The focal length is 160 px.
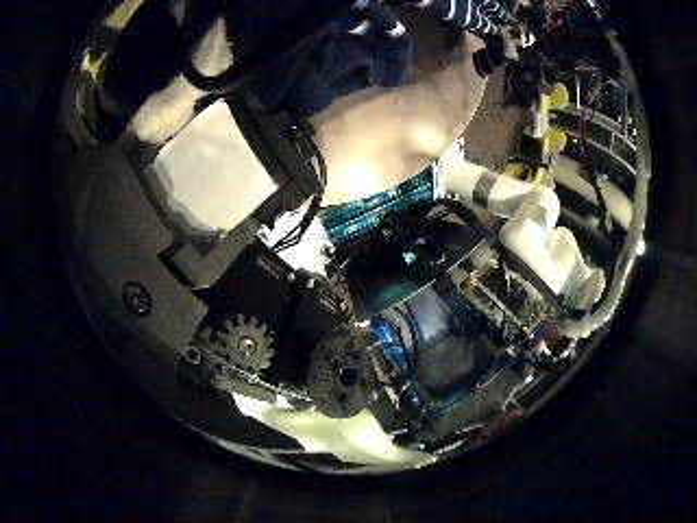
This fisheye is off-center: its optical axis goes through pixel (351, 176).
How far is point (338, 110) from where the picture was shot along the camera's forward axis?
0.240 metres

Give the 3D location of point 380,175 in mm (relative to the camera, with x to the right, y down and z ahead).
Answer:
(54, -2, 305)

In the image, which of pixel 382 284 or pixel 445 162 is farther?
pixel 445 162

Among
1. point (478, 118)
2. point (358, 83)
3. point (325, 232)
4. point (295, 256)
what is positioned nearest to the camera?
point (358, 83)

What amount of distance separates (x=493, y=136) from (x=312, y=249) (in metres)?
2.247

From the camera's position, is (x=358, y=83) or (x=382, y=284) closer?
(x=358, y=83)

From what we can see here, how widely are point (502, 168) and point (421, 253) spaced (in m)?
2.592

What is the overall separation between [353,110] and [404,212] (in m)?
0.320

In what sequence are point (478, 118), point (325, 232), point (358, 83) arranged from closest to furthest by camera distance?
point (358, 83) < point (325, 232) < point (478, 118)

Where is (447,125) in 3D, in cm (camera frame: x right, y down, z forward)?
(21.1, -11.2, 32.1)

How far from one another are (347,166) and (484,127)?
1.928 meters

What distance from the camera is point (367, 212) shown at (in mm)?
407

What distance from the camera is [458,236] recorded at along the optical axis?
365mm

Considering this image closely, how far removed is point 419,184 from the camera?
0.433 meters

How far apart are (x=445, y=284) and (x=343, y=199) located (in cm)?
24.6

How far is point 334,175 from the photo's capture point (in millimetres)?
275

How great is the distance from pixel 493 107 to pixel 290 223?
7.255 feet

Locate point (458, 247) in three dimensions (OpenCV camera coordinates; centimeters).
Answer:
(25.1, 16.6, 32.4)

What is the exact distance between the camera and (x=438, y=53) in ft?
0.838

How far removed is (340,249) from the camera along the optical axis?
0.418 meters

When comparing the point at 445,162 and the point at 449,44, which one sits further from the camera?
the point at 445,162

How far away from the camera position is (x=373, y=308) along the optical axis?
10.52 inches

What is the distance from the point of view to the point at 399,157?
30.6 centimetres
